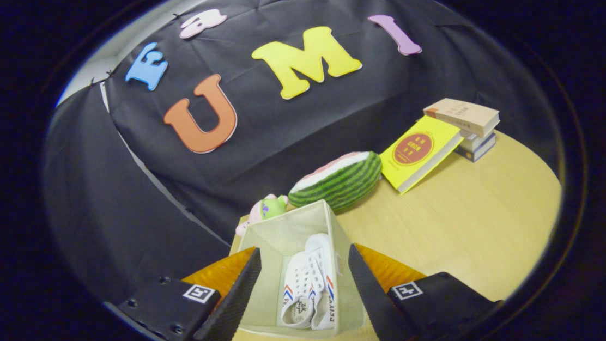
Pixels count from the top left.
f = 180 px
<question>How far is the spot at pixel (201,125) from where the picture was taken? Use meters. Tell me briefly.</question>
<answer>Around 0.67 meters.</answer>
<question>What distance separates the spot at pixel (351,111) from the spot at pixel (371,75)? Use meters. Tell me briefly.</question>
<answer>About 0.21 meters.</answer>
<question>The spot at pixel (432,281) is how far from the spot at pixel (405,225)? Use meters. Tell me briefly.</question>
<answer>They're about 0.34 meters apart.</answer>
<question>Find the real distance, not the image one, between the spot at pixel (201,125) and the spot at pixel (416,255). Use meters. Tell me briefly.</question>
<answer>The distance is about 0.89 meters.</answer>
